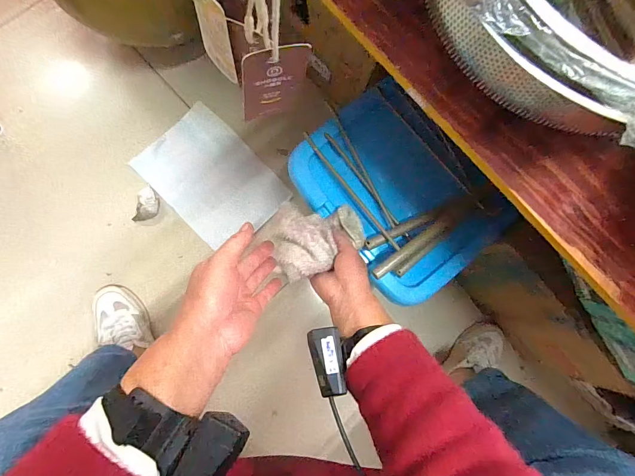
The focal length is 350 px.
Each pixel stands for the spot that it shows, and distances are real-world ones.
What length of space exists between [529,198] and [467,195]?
0.664 ft

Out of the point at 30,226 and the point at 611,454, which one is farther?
the point at 30,226

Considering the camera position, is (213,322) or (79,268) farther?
(79,268)

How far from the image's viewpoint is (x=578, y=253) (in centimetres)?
29.5

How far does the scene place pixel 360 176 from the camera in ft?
1.695

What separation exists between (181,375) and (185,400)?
0.062ft

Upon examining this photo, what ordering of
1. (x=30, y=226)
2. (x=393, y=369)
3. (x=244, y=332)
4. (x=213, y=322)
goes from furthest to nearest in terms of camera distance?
(x=30, y=226), (x=393, y=369), (x=244, y=332), (x=213, y=322)

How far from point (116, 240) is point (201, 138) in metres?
0.273

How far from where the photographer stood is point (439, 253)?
0.515 metres

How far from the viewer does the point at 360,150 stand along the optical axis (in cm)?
56.0

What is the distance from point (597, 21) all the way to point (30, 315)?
90.2 centimetres

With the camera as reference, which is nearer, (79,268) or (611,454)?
(611,454)

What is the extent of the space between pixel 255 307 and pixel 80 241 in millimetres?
549

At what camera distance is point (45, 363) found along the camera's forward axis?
2.152ft

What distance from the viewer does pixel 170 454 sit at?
237 millimetres

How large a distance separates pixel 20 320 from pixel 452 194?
2.664 feet

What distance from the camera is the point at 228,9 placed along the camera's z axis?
0.542 meters

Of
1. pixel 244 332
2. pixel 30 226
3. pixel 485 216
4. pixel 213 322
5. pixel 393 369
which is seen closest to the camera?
pixel 213 322

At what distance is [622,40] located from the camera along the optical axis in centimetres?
20.5

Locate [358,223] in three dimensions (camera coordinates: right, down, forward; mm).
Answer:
(59, -21, 496)

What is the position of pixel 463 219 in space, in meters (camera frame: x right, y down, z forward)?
(0.213, -0.028, 0.507)

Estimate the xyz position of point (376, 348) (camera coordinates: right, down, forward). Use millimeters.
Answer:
(60, 112, 351)

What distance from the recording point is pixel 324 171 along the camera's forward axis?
0.517 meters
